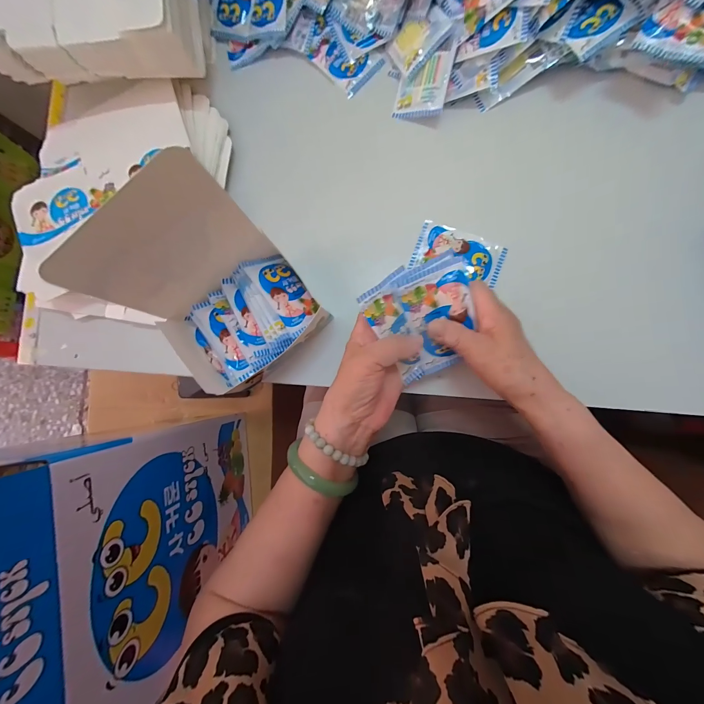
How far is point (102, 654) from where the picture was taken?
0.953ft

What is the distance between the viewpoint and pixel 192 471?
1.488 feet

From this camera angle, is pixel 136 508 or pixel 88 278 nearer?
pixel 88 278

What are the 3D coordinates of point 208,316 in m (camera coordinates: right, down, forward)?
(-0.163, -0.040, 0.343)

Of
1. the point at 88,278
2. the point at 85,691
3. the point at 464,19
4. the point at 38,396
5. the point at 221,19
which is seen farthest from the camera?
the point at 38,396

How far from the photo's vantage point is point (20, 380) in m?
1.177

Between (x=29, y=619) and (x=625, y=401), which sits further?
(x=625, y=401)

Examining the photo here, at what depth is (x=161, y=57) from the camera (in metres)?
0.356

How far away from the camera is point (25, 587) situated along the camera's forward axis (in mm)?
241

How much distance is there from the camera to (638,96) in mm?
353

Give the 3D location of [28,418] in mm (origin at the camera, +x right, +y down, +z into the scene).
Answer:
(-1239, 256, 1156)

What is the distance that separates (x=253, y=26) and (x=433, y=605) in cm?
63.8

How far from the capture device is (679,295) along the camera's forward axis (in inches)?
14.30

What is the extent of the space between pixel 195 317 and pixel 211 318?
23 mm

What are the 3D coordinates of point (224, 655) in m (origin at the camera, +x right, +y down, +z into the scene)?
(-0.092, 0.220, 0.219)

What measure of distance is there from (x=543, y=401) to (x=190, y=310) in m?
0.370

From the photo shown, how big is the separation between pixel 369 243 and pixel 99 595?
1.739 feet

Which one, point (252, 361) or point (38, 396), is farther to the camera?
point (38, 396)

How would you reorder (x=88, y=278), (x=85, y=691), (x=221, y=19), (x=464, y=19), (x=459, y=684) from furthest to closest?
(x=221, y=19) > (x=464, y=19) > (x=85, y=691) > (x=88, y=278) > (x=459, y=684)

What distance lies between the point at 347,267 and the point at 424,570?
1.352ft

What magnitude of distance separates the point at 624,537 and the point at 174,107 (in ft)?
2.252

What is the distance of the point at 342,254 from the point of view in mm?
488

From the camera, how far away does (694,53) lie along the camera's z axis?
0.295 metres
